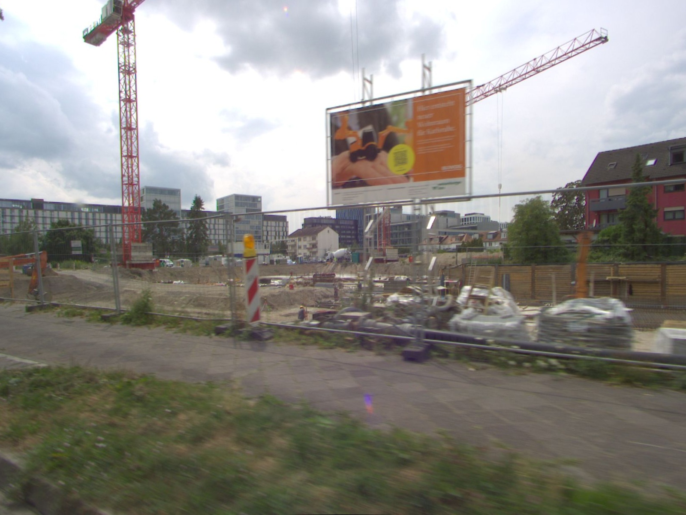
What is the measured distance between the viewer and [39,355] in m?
5.94

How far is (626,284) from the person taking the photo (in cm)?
3306

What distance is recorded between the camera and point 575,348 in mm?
5863

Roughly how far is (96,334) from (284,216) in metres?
4.07

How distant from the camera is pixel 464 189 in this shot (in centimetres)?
787

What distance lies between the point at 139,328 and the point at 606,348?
7787 mm

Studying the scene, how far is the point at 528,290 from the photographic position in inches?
1448

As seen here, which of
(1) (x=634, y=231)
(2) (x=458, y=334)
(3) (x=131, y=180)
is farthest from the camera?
(3) (x=131, y=180)

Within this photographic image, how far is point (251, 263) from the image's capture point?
6904mm

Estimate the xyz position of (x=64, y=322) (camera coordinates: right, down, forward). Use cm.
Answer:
(-585, 131, 874)

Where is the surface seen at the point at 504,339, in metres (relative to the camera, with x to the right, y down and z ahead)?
(2.25, 1.10, 5.84)

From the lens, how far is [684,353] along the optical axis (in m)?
5.15

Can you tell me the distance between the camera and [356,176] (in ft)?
29.3

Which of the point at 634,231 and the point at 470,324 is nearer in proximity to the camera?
the point at 470,324

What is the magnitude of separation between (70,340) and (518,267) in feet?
119

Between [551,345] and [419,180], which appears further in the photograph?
[419,180]

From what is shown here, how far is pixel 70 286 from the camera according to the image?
48799mm

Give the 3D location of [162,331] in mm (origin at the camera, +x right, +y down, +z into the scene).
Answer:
(-3304, 1287, 7635)

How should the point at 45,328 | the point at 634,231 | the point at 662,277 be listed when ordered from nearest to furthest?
1. the point at 45,328
2. the point at 662,277
3. the point at 634,231

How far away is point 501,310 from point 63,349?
7.85 metres

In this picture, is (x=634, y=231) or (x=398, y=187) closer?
(x=398, y=187)

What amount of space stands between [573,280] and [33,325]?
36661 mm

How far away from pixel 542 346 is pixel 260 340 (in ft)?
14.0
